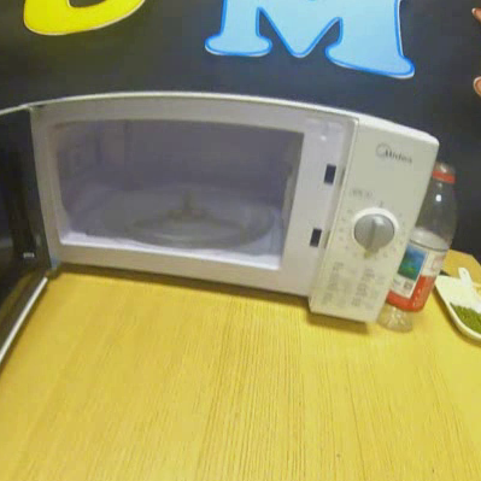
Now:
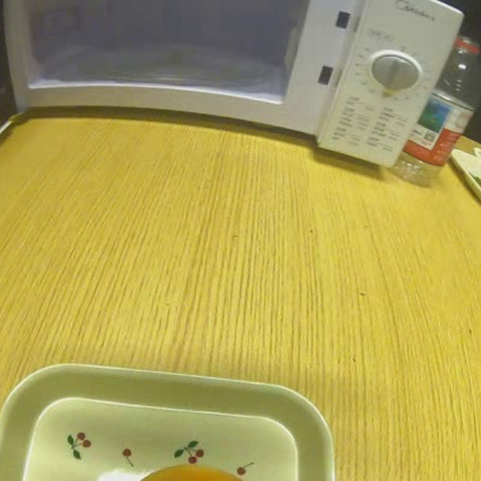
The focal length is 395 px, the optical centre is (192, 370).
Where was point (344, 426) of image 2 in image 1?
out of view
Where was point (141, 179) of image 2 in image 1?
[162, 356]
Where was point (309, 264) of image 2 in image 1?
[296, 432]
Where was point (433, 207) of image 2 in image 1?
[411, 354]
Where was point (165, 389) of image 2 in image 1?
out of view
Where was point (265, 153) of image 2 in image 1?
[264, 323]
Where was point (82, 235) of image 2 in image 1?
[117, 411]
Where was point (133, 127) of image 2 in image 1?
[153, 296]
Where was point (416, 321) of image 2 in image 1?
[384, 470]
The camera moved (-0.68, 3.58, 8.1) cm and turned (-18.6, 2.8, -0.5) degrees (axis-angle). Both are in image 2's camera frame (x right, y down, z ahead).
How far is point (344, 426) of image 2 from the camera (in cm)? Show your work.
Match in image 1: out of view, so can't triangulate
Depth ≈ 20.0 cm
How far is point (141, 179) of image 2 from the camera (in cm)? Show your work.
Match in image 1: (162, 356)
Lens distortion: too large to triangulate
Depth ≈ 27.8 cm
